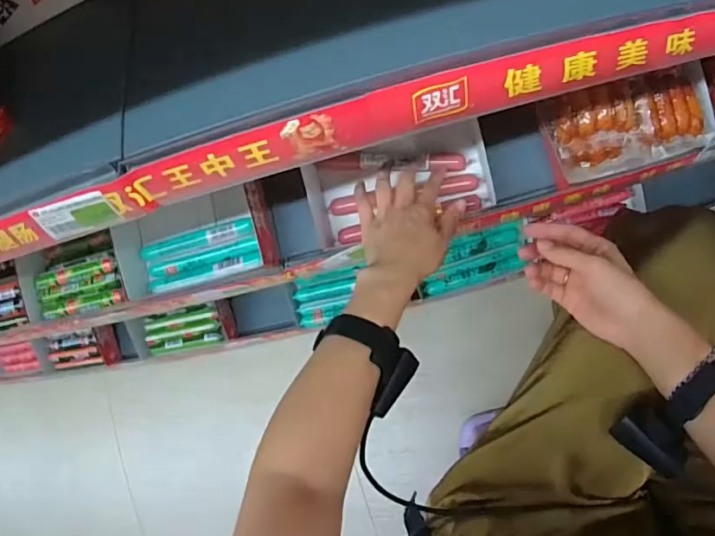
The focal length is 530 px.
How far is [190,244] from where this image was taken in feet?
2.123

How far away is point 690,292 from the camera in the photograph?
16.04 inches

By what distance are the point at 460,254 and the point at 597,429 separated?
1.459 feet

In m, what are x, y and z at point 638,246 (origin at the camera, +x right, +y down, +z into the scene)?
(0.271, -0.013, 0.467)

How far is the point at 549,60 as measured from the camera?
304 mm

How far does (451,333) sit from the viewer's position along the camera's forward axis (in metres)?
0.991

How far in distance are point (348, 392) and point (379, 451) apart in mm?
648

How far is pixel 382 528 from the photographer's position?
3.176 ft

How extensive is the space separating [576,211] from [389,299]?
0.473 m

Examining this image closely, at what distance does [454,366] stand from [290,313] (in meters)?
0.340

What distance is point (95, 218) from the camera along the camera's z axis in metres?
0.382

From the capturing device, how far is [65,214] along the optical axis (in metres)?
0.372

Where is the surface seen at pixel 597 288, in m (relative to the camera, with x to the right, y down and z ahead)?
(0.195, 0.022, 0.408)

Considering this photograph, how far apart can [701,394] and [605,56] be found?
25.8 cm

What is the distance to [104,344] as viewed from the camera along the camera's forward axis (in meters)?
0.929

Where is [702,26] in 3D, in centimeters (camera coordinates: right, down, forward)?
(23.6, -16.0, 28.1)

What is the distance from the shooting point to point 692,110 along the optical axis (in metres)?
0.484
